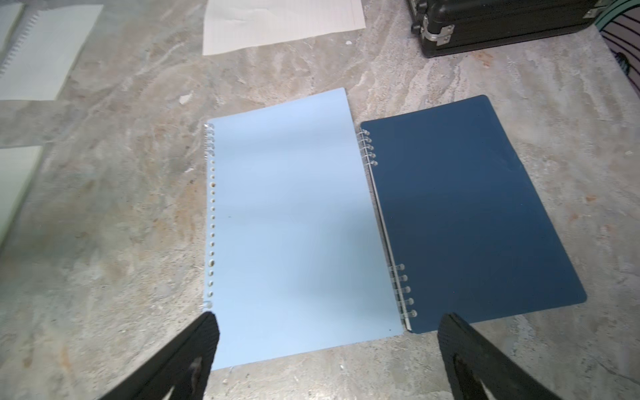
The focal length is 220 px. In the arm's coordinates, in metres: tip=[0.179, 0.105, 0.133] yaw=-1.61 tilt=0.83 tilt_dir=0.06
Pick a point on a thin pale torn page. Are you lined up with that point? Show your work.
Thin pale torn page: pixel (243, 24)
Spot straight below the gripper: (340, 305)
Offset right in the image ~ -0.149 m
Offset up in the image ~ 0.391 m
Image right, in the arm's axes = (cos(yaw), sin(yaw)) = (cos(-1.61), sin(-1.61)) = (-0.039, -0.999)
Image up, in the arm's axes = (-sin(yaw), cos(yaw)) = (0.999, -0.039)
Move = offset right * image right + offset up * image up = -0.149 * (-0.039, -0.999) + 0.391 * (0.999, -0.039) = (0.396, 0.134) m
New position = tip + move = (0.179, 0.105) + (0.396, 0.134) = (0.575, 0.239) m
Distance to move = sqrt(0.396**2 + 0.134**2) = 0.418 m
Lined up (within 0.02 m)? 0.418 >= 0.02, so no
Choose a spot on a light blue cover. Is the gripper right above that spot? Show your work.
Light blue cover: pixel (301, 289)
Spot straight below the gripper: (340, 305)
Offset right in the image ~ -0.040 m
Offset up in the image ~ 0.013 m
Image right, in the arm's axes = (cos(yaw), sin(yaw)) = (cos(-1.61), sin(-1.61)) = (-0.039, -0.999)
Image up, in the arm's axes = (-sin(yaw), cos(yaw)) = (0.999, -0.039)
Move = offset right * image right + offset up * image up = -0.040 * (-0.039, -0.999) + 0.013 * (0.999, -0.039) = (0.015, 0.039) m
New position = tip + move = (0.179, 0.105) + (0.015, 0.039) = (0.194, 0.144) m
Distance to move = sqrt(0.015**2 + 0.039**2) = 0.042 m
Lined up (within 0.02 m)? 0.042 >= 0.02, so no
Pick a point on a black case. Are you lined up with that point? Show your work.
Black case: pixel (454, 25)
Spot straight below the gripper: (340, 305)
Offset right in the image ~ 0.137 m
Offset up in the image ~ 0.276 m
Image right, in the arm's axes = (cos(yaw), sin(yaw)) = (cos(-1.61), sin(-1.61)) = (-0.039, -0.999)
Image up, in the arm's axes = (-sin(yaw), cos(yaw)) = (0.999, -0.039)
Move = offset right * image right + offset up * image up = 0.137 * (-0.039, -0.999) + 0.276 * (0.999, -0.039) = (0.270, -0.148) m
New position = tip + move = (0.179, 0.105) + (0.270, -0.148) = (0.449, -0.043) m
Distance to move = sqrt(0.270**2 + (-0.148)**2) = 0.308 m
Lined up (within 0.02 m)? 0.308 >= 0.02, so no
